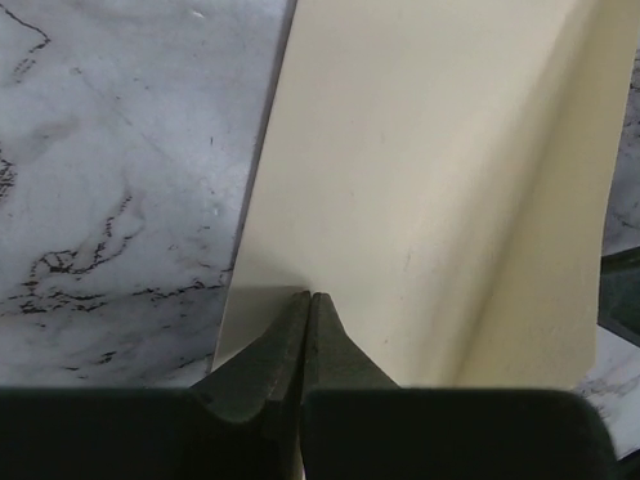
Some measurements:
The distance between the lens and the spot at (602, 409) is 303 mm.
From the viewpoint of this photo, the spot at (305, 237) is 145 mm away.
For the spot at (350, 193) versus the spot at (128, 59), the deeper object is the spot at (350, 193).
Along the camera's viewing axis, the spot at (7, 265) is 110 mm out.
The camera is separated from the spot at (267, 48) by 120 mm.
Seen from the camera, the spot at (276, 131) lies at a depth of 129 mm.
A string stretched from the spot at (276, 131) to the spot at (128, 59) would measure 38 mm.
